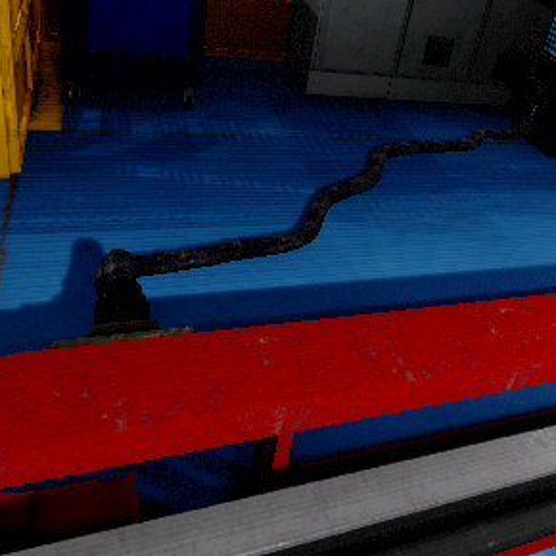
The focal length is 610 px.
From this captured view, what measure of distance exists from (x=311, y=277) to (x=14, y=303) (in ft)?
3.83

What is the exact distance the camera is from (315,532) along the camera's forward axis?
1.52 m

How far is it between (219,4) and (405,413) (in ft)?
12.4

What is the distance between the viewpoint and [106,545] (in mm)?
1471

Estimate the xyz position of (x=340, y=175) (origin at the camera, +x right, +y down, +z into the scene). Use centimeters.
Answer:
(39, -63, 369)

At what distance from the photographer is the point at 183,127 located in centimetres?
392

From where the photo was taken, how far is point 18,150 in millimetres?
3202

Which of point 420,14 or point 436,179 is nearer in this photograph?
point 436,179

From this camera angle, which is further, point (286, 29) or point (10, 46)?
point (286, 29)

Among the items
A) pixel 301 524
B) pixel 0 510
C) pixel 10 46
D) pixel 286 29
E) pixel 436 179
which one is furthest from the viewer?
pixel 286 29

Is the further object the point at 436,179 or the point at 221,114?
the point at 221,114

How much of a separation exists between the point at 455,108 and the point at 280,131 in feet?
5.79

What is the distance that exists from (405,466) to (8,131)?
244cm

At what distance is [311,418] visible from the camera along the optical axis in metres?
1.57

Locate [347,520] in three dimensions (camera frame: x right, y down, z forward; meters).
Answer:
(0.18, 0.56, 1.54)

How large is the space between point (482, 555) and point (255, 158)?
264cm

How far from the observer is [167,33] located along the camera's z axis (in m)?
3.81

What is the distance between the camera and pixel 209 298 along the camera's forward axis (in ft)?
8.85

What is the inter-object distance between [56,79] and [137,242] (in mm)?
1897

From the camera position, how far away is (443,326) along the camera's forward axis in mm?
1763

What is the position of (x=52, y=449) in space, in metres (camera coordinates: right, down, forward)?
(-0.43, 0.33, 1.39)

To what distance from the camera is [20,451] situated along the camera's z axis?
4.51ft

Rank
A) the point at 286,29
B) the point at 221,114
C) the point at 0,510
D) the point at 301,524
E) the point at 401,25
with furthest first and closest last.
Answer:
the point at 286,29 → the point at 401,25 → the point at 221,114 → the point at 0,510 → the point at 301,524
